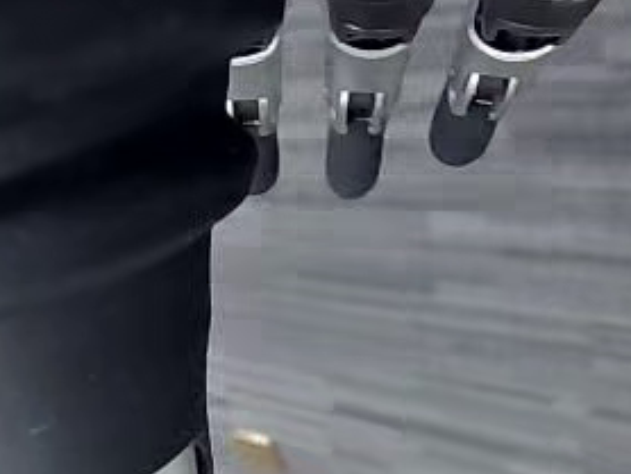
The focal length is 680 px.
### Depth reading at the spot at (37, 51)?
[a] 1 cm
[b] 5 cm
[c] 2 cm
[b]

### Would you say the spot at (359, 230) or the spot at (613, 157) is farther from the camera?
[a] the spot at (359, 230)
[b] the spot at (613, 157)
[a]

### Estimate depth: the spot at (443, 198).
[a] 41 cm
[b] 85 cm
[b]

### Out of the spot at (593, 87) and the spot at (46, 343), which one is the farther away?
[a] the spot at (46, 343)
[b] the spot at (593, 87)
[b]

